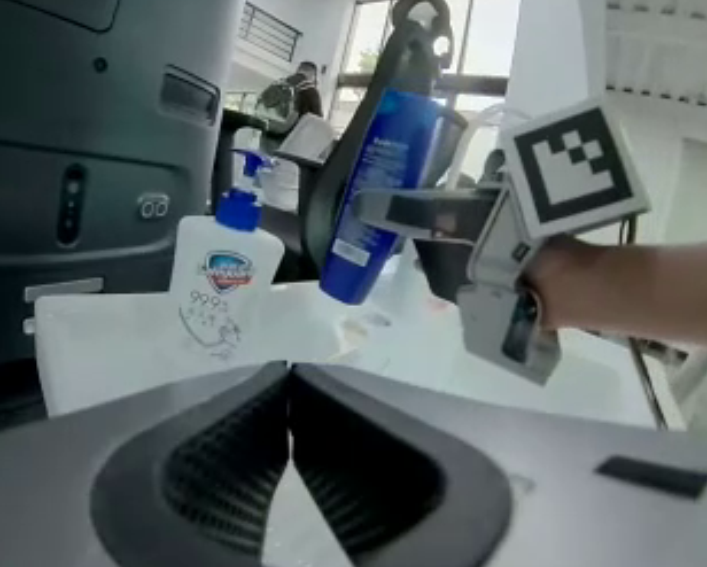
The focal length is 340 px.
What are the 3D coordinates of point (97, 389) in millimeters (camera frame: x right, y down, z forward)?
(-147, 72, 176)

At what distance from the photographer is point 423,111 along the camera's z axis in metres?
0.25

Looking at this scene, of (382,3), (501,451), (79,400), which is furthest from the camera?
(382,3)

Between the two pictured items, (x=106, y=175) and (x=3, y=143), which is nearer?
(x=3, y=143)

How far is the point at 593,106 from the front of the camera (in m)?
0.16

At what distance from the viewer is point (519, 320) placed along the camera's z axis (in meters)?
0.22

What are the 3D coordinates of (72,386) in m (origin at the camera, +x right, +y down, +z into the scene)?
(-0.158, 0.071, 0.167)

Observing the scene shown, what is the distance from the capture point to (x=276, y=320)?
359 mm

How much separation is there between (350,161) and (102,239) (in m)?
0.54

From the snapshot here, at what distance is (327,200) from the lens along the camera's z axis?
0.76 meters

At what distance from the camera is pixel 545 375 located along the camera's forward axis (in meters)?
0.23

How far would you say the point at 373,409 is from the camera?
88mm

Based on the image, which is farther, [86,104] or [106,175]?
[106,175]

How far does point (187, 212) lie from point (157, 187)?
0.08m

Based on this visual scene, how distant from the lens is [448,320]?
1.880 ft

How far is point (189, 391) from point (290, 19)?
7.66 meters

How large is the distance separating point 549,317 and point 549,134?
115 millimetres

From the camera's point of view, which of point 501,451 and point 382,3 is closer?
point 501,451

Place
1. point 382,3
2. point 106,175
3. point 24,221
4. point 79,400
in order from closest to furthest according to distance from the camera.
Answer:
point 79,400
point 24,221
point 106,175
point 382,3

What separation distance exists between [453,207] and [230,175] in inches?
25.44

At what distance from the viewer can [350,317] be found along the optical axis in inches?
17.41

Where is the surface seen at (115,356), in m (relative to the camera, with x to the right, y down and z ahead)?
(-0.156, 0.058, 0.206)

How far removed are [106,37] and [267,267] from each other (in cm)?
30.1
